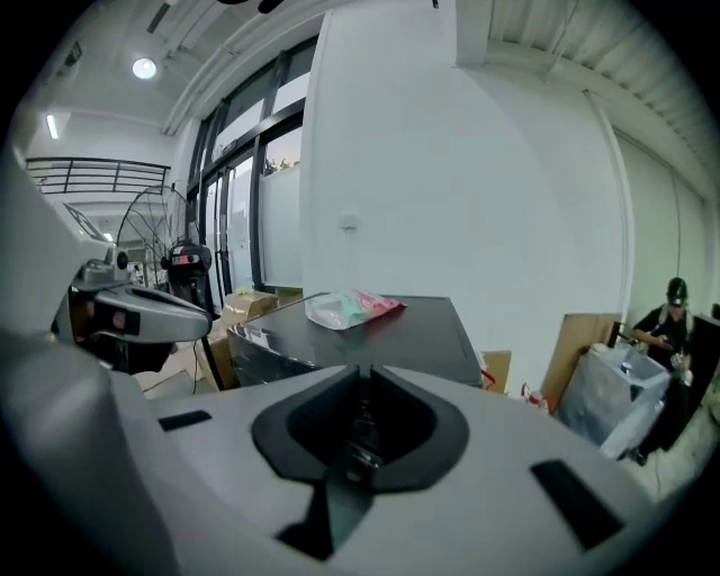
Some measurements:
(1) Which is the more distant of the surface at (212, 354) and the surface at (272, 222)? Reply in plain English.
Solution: Ranking the surface at (212, 354) and the surface at (272, 222) by depth, the farther comes out as the surface at (272, 222).
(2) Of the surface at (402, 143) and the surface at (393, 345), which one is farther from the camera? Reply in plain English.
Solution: In this photo, of the surface at (393, 345) and the surface at (402, 143), the more distant one is the surface at (402, 143).
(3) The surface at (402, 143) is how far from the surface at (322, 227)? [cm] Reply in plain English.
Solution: The actual distance between the surface at (322, 227) and the surface at (402, 143) is close to 70.8 centimeters.
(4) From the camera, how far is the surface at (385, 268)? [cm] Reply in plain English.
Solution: In camera coordinates, the surface at (385, 268) has a depth of 96.0 centimeters.
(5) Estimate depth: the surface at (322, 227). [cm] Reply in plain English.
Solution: The image puts the surface at (322, 227) at a depth of 105.9 centimeters.
